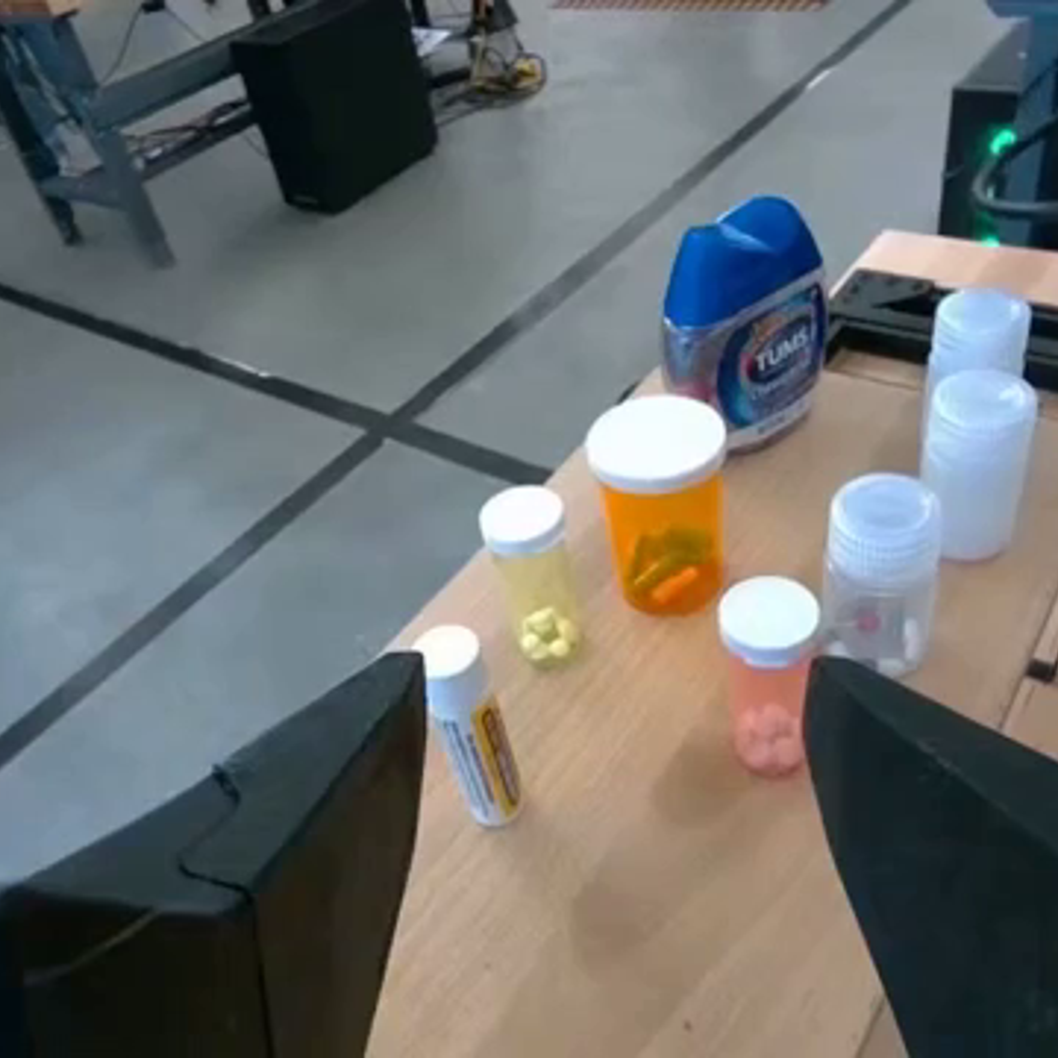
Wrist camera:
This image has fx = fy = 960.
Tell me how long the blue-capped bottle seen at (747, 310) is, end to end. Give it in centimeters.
9.4 cm.
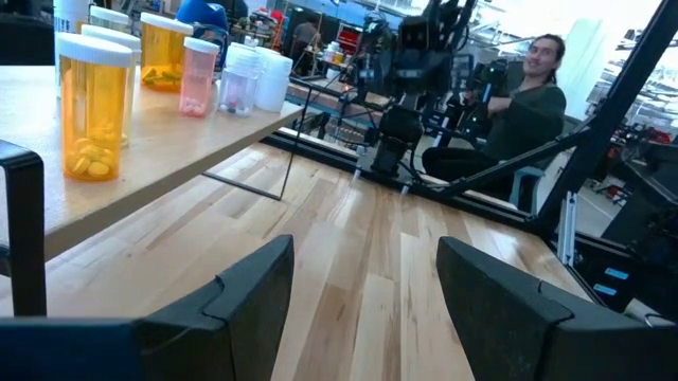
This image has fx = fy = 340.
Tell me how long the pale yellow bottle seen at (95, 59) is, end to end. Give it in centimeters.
6.4 cm.
